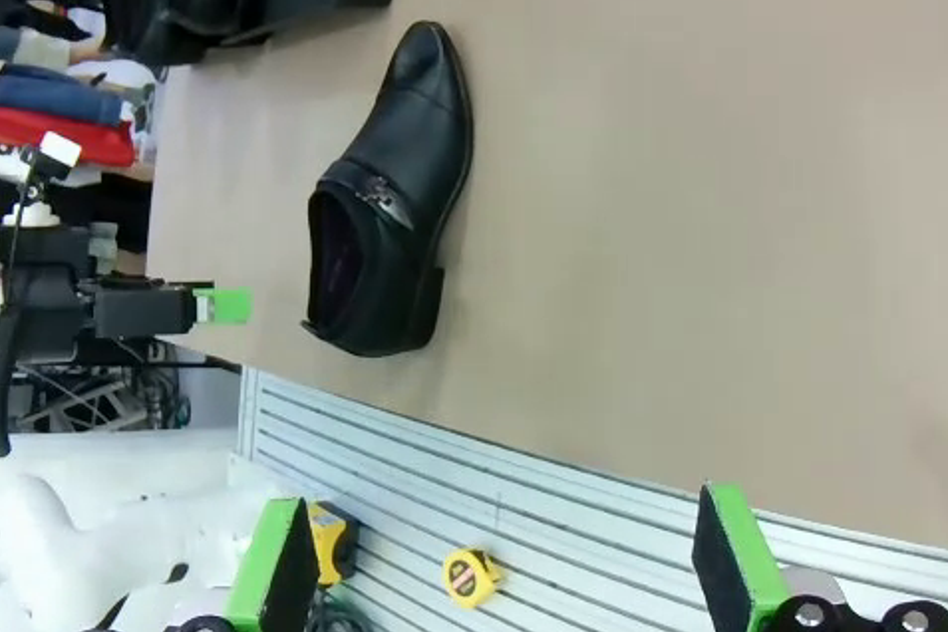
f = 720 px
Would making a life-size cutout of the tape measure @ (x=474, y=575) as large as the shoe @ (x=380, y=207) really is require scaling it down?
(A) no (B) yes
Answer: (A) no
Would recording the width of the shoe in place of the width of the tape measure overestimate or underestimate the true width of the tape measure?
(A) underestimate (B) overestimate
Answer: (B) overestimate
